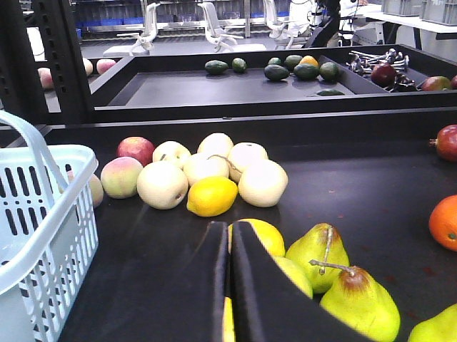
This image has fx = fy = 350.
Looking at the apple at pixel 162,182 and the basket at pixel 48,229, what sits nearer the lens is the basket.
